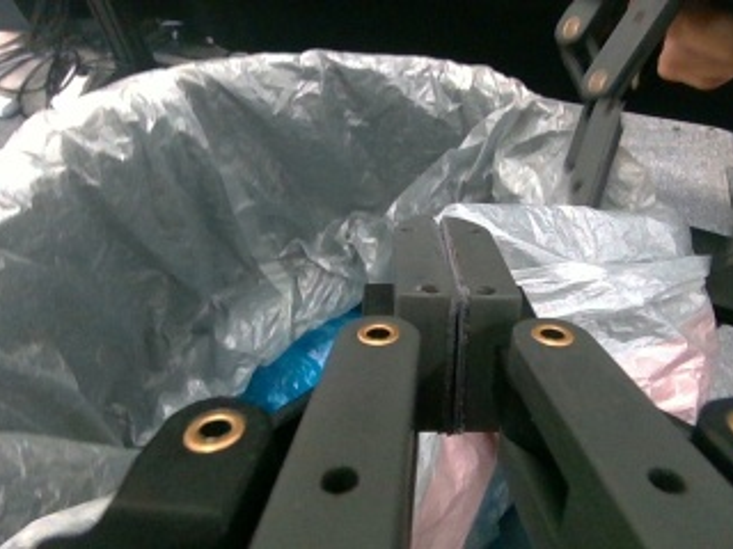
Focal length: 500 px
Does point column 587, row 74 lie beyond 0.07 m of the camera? yep
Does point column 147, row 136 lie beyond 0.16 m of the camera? yep
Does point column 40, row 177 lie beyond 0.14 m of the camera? yep
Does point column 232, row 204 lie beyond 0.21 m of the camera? yep
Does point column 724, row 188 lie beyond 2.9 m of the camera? nope
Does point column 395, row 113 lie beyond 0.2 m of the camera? yep
